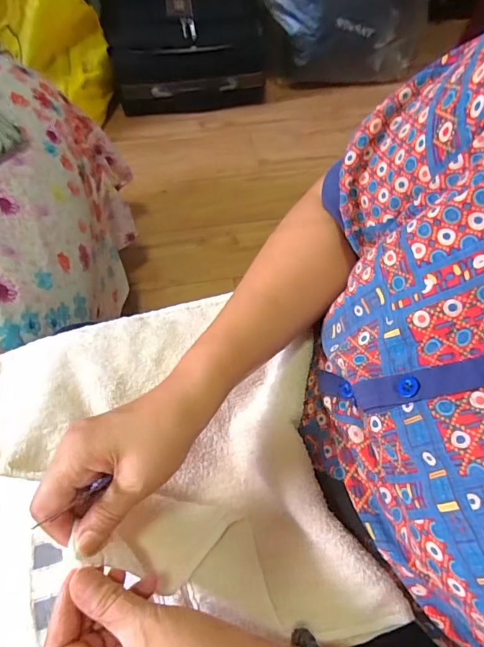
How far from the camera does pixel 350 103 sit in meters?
1.390

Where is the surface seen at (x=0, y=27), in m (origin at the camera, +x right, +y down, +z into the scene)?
(-0.599, -0.738, 1.114)

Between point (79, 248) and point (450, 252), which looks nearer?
point (450, 252)

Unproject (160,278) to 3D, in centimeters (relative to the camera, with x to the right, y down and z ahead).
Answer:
(-19.6, -11.1, 106.0)

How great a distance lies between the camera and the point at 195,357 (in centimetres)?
30.3

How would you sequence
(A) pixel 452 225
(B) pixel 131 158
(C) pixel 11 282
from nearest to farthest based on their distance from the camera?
(A) pixel 452 225, (C) pixel 11 282, (B) pixel 131 158

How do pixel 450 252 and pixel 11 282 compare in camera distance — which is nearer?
pixel 450 252

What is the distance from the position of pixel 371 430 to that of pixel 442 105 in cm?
21.0

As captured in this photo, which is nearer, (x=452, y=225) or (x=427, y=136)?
(x=452, y=225)

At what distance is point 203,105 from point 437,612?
53.98 inches

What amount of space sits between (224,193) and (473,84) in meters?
0.975

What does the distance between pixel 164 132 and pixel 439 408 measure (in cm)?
128.8

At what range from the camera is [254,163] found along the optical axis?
1.244 metres

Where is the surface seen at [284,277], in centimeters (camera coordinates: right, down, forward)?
(3.5, -3.6, 33.6)

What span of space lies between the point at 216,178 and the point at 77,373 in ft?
3.082

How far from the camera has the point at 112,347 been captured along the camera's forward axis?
40.8 centimetres

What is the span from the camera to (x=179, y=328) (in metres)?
0.425

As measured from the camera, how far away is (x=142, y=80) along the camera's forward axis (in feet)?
4.085

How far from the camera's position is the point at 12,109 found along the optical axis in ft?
2.034

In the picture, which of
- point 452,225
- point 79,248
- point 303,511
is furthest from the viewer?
point 79,248

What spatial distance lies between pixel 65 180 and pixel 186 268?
450 millimetres

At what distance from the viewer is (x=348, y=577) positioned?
11.87 inches

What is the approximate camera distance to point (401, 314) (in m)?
0.260
